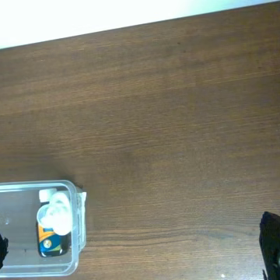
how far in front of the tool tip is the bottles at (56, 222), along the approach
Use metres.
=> about 0.208 m
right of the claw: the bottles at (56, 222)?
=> no
